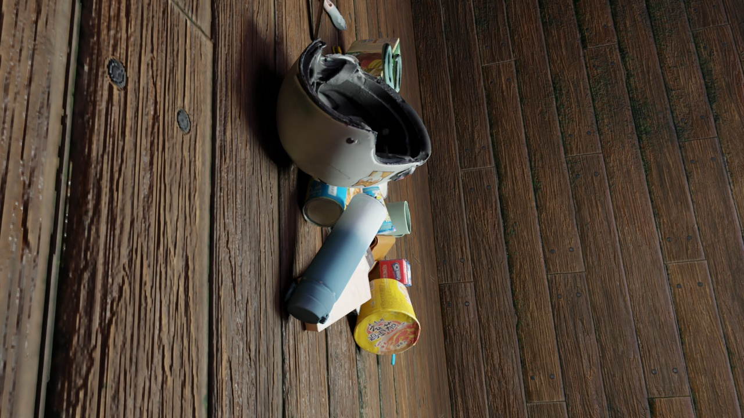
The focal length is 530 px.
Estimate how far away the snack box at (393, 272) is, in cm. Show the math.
Opposite edges: (380, 272), (411, 272)
Physical span parallel to the image plane ≈ 7.3 cm
Span in the image = 411 − 380 = 31 px
Distance = focal length × physical span ÷ span in the image = 530 × 7.3 ÷ 31 = 124.8 cm
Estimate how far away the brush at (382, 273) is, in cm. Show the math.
Opposite edges: (392, 264), (391, 365)
Physical span parallel to the image plane ≈ 24.4 cm
Span in the image = √((392 − 391)² + (365 − 264)²) = 101 px
Distance = focal length × physical span ÷ span in the image = 530 × 24.4 ÷ 101 = 128.0 cm
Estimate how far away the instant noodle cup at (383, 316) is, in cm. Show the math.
Opposite edges: (387, 278), (387, 354)
Physical span parallel to the image plane ≈ 16.1 cm
Span in the image = 354 − 278 = 76 px
Distance = focal length × physical span ÷ span in the image = 530 × 16.1 ÷ 76 = 112.3 cm
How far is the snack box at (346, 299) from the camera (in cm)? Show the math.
Opposite edges: (371, 252), (306, 329)
Physical span parallel to the image plane ≈ 16.5 cm
Span in the image = √((371 − 306)² + (329 − 252)²) = 101 px
Distance = focal length × physical span ÷ span in the image = 530 × 16.5 ÷ 101 = 86.6 cm
